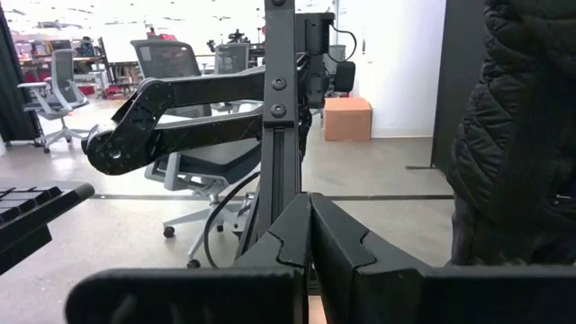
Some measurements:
Operator: Okay, the surface at (x=274, y=274) versus the surface at (x=335, y=278): which one's closer to the camera?
a) the surface at (x=274, y=274) b) the surface at (x=335, y=278)
Robot: a
Operator: Okay, the surface at (x=58, y=292) versus the surface at (x=346, y=241): which one's closer to the camera?
a) the surface at (x=346, y=241) b) the surface at (x=58, y=292)
Robot: a
Operator: Okay, the surface at (x=314, y=199) versus the surface at (x=396, y=258): which one's closer to the camera?
a) the surface at (x=314, y=199) b) the surface at (x=396, y=258)
Robot: b
Operator: Need depth of the surface at (x=280, y=257) from the camera.
a) 4.3 centimetres b) 6.1 centimetres c) 8.7 centimetres
Robot: b
Operator: Distance of the surface at (x=58, y=292) relative to the surface at (x=346, y=241)?
a) 166.3 centimetres b) 346.0 centimetres
Robot: a
